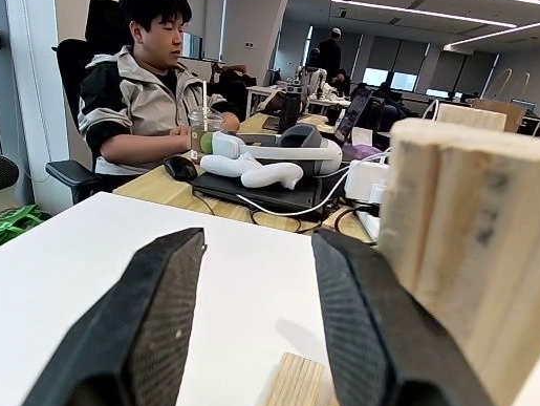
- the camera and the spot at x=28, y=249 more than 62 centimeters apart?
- no
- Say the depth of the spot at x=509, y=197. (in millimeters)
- 74 millimeters
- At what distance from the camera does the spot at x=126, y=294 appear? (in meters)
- 0.06 meters
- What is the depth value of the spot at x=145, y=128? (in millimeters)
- 1000 millimeters
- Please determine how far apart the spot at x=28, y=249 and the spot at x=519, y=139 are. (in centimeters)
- 45 centimeters
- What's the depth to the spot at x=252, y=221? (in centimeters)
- 55 centimeters
